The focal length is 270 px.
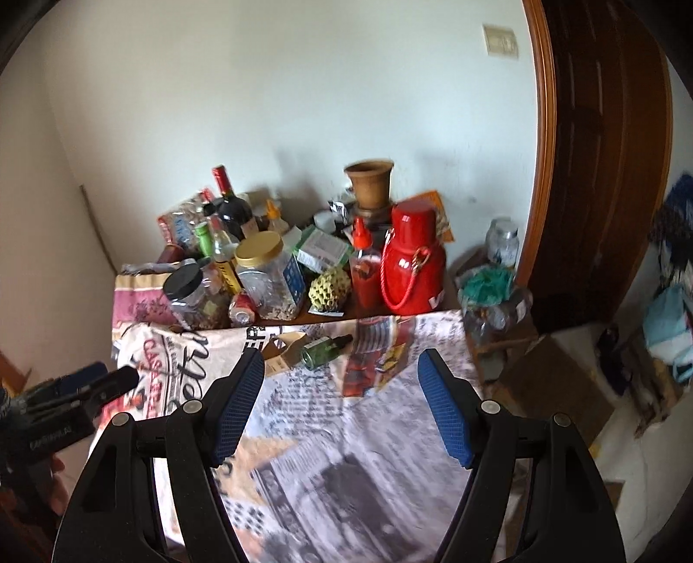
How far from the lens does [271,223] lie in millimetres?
594

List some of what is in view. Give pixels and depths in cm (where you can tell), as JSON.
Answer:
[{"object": "wine bottle", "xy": [230, 204], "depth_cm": 50.7}, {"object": "worktop", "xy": [451, 303], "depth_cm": 44.2}, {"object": "red flask", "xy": [412, 269], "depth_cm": 37.9}, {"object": "newspaper-print cloth", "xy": [347, 433], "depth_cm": 32.7}, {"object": "wooden door", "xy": [607, 173]}]

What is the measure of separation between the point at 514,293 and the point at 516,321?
78mm

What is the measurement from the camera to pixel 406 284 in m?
0.400

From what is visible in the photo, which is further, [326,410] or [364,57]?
[364,57]

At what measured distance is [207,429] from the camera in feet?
0.227

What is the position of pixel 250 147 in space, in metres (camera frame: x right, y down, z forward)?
(-0.222, -0.350, 0.583)

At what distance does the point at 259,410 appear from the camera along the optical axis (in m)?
0.377

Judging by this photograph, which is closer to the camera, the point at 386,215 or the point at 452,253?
the point at 386,215

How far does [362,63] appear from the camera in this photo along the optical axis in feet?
1.441

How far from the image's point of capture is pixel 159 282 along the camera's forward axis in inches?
21.80

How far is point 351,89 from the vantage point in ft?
1.593

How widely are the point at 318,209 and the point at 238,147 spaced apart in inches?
10.88

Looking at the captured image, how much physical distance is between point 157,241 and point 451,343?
0.917m

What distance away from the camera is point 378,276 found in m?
0.470

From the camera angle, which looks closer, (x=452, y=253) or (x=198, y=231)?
(x=198, y=231)

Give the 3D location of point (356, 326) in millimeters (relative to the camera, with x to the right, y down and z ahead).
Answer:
(32, 71, 466)

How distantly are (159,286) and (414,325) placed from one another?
1.917 ft
